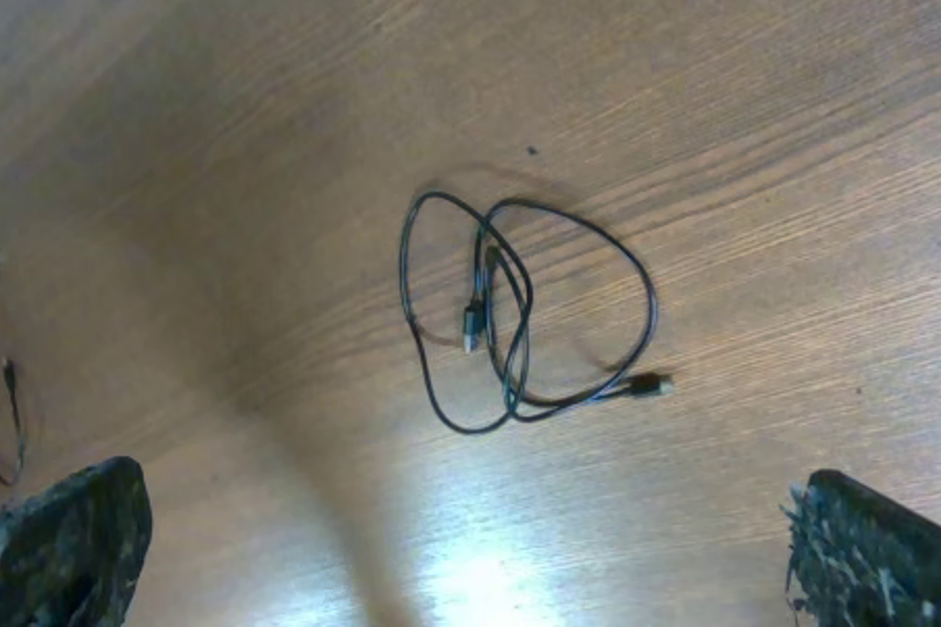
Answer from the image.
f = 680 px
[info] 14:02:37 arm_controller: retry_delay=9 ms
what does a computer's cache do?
it keeps frequently used data close at hand so the computer can get to it faster.
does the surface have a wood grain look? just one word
yes
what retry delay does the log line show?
the log line shows a retry delay of 9 ms.
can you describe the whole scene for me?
a thin black cable lies loosely looped on a brown wood-grain surface, with a bright patch of glare near the bottom. dark, rough-looking gripper tips poke in at the lower left and lower right corners. part of another thin dark cord shows at the left edge.
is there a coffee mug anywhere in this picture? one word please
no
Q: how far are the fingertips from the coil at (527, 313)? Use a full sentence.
Right now, the coil at (527, 313) is 301 mm from the gripper tips.
